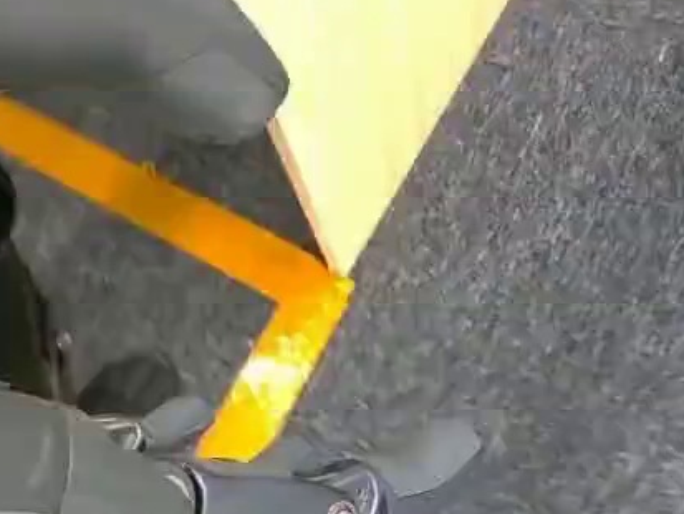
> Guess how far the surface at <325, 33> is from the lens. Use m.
0.469m from the camera.
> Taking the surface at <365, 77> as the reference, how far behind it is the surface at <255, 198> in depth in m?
Estimated 0.222m.
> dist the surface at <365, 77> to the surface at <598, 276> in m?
It's about 0.305m.
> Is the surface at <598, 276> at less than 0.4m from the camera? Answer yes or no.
No
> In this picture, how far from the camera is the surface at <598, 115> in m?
0.754m or so.
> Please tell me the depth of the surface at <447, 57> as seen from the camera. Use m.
0.712m, roughly.
